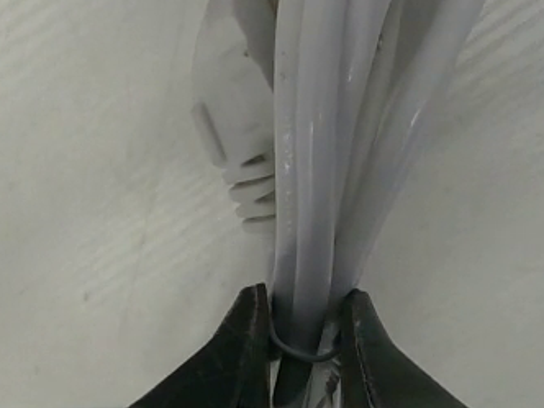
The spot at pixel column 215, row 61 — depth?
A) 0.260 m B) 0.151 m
B)
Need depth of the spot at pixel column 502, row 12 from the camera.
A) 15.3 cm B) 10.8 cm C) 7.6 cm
A)
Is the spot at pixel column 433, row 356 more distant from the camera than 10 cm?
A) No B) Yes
B)
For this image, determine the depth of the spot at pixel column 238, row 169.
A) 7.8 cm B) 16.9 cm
B)
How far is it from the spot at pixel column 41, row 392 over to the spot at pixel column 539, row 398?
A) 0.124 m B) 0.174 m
B)
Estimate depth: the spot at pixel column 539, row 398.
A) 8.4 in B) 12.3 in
A)
